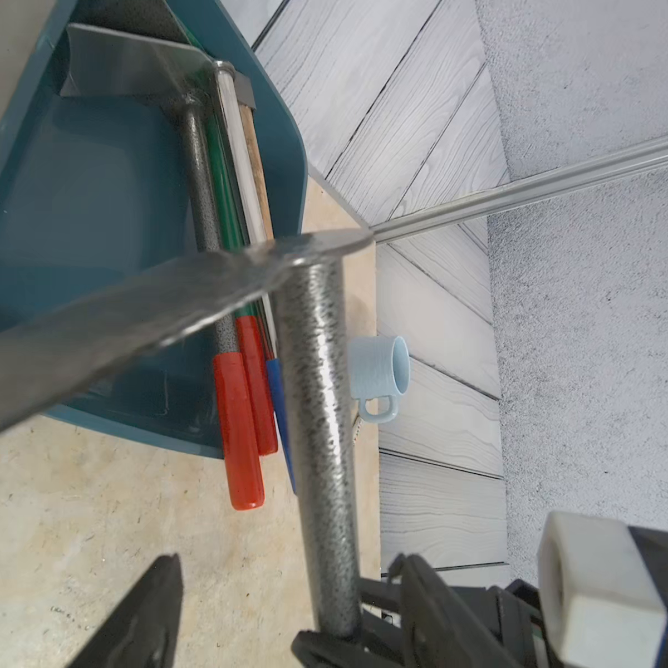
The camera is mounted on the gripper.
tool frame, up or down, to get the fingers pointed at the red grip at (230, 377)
down

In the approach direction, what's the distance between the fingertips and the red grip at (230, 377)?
0.179 m

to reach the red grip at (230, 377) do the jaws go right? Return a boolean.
false

